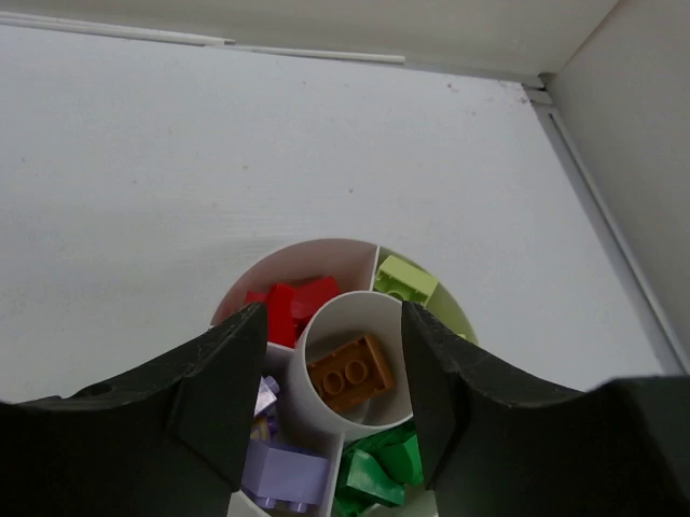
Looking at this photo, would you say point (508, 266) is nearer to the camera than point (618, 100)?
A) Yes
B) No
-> A) Yes
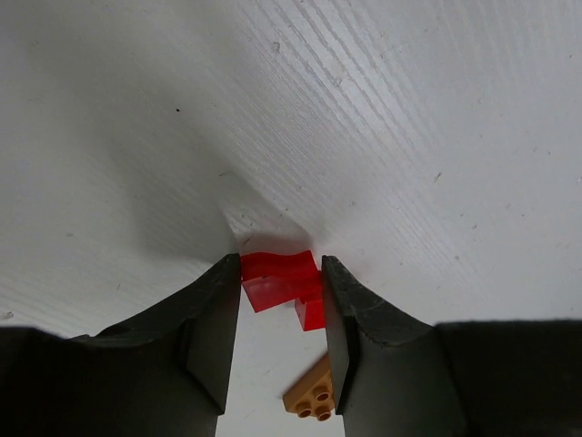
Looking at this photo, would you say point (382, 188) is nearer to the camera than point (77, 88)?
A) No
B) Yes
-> A) No
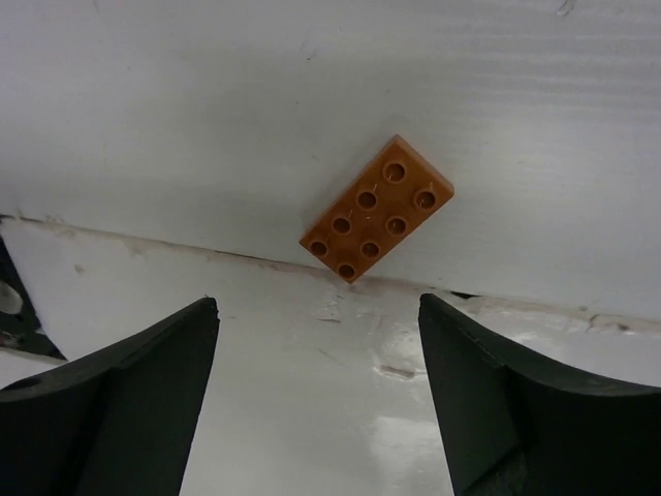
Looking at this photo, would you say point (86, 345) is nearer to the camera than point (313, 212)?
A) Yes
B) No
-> B) No
